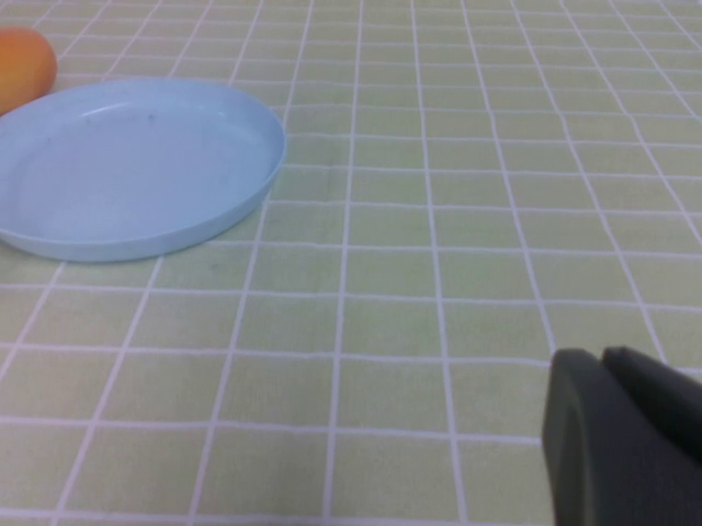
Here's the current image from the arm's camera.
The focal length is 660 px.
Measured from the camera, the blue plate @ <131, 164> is 0.428 meters away.
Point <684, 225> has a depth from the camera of 0.397 meters.
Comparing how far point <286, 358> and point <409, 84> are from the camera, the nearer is point <286, 358>.
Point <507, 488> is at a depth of 0.260 meters.
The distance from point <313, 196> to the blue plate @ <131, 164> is 0.120 meters.
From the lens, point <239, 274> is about 0.356 meters away.
